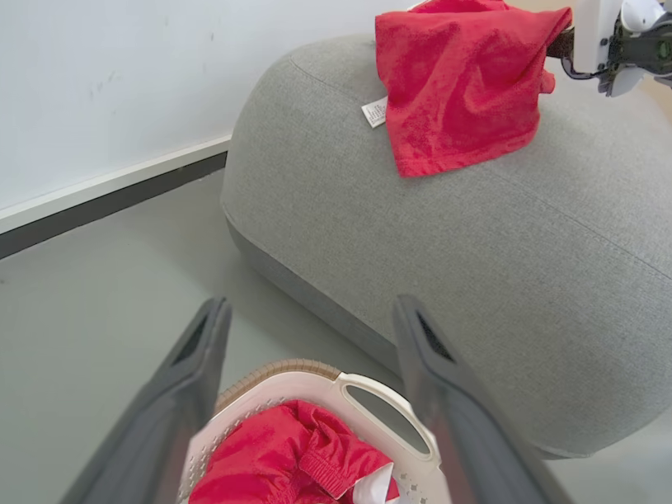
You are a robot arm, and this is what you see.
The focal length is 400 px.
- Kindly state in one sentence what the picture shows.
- The picture shows a gripper's view of a cream laundry basket holding red fabric, beside a large grey cushioned seat with another red cloth at its top.
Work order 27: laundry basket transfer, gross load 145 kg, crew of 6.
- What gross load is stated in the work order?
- 145 kg
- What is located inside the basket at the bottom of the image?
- A piece of red fabric is in the basket.
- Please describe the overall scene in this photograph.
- The photograph looks down past two dark gripper fingers at a room with a grey floor and a pale wall. A large grey upholstered seat, resembling a bean bag or pouf, occupies much of the view, with red fabric at its top edge near part of a robotic device. A cream basket containing more red fabric stands in the foreground.
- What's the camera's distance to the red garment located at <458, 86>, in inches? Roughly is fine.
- 15 inches
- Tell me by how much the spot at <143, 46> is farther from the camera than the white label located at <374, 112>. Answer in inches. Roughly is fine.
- 4 inches
